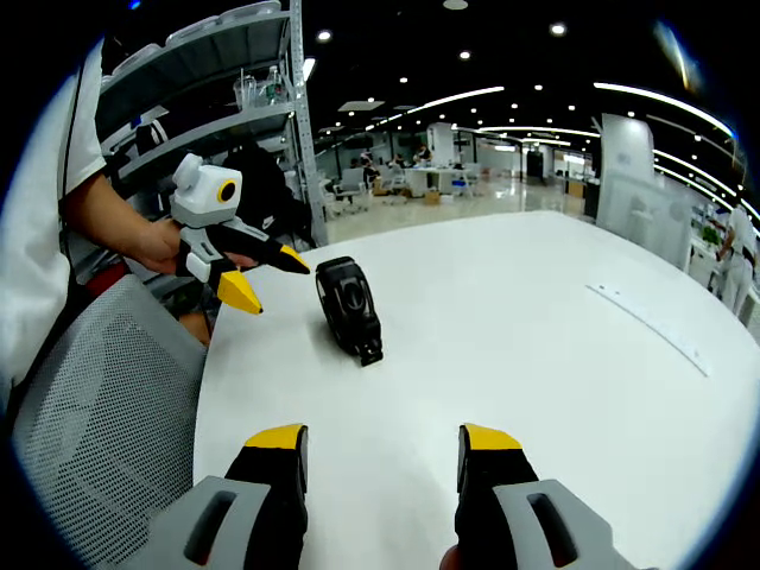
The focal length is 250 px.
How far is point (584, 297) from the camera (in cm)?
29.1
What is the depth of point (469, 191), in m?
4.358
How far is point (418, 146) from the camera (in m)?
5.194
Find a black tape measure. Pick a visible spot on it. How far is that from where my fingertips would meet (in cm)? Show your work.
Where the fingertips would meet: at (390, 416), depth ≈ 12.5 cm
Black tape measure: at (344, 291), depth ≈ 24.5 cm
Ahead = object depth − fingertip depth = 24.5 − 12.5 = 12.0 cm
Right of the fingertips ≈ -4.2 cm
Down from the fingertips ≈ -7.2 cm
Distance = √(ahead² + right² + down²) = √(12.0² + (-4.2)² + (-7.2)²) = 14.6 cm
